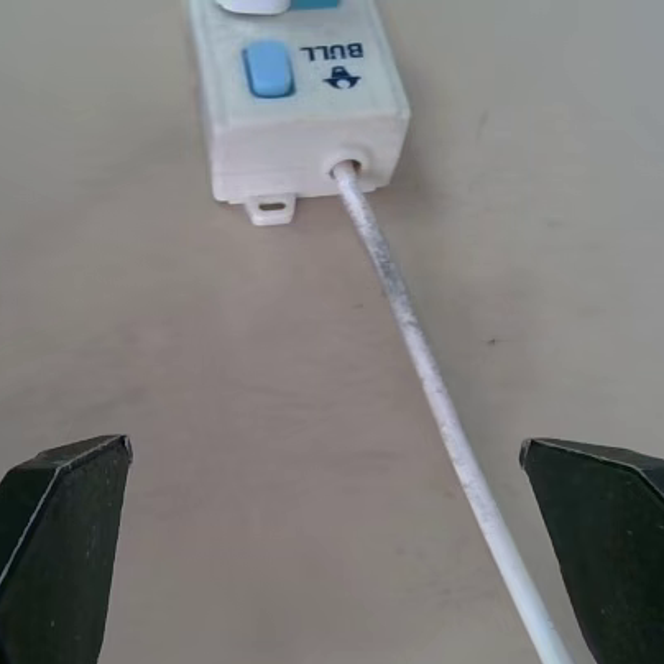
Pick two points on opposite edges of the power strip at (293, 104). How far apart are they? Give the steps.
Physical size ≈ 5.7 cm
Edge pixels: (202, 116), (403, 90)
Size in the image = √((403 − 202)² + (116 − 90)²) = 203 px
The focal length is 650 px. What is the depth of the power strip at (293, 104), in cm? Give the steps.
Distance = focal length × physical size ÷ size in the image = 650 × 5.7 ÷ 203 = 18.3 cm
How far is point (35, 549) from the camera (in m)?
0.066
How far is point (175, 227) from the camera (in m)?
0.212
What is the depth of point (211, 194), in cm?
21.9
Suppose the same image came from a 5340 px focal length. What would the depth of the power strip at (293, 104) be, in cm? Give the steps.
Distance = focal length × physical size ÷ size in the image = 5340 × 5.7 ÷ 203 = 149.9 cm
